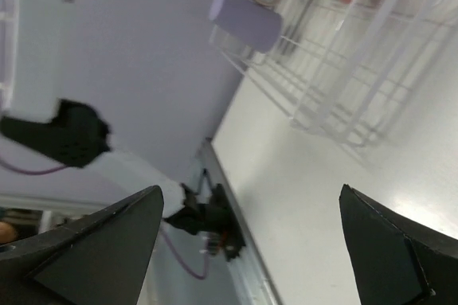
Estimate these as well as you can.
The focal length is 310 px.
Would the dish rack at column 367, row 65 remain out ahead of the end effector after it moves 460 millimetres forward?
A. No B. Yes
A

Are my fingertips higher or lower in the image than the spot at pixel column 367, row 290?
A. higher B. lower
A

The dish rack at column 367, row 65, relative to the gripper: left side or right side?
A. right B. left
A

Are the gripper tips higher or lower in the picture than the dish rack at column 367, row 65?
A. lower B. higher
A

